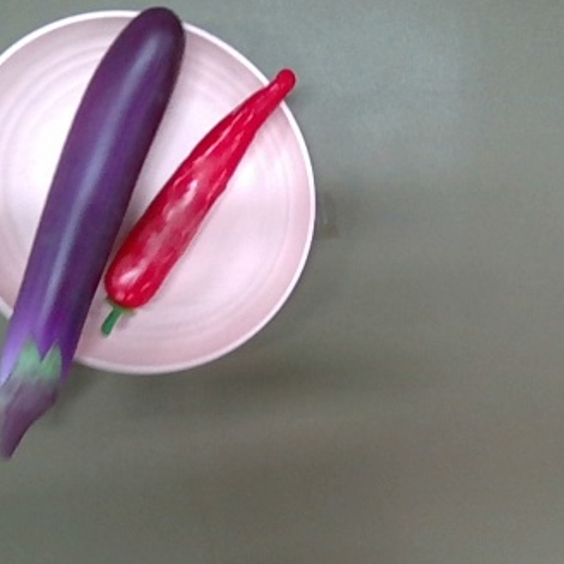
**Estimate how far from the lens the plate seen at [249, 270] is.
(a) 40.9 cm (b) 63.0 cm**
a

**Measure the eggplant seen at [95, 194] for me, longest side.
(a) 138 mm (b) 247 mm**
b

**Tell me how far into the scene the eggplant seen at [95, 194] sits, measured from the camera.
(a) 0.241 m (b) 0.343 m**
b

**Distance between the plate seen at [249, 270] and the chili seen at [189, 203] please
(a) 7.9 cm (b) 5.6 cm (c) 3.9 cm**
b

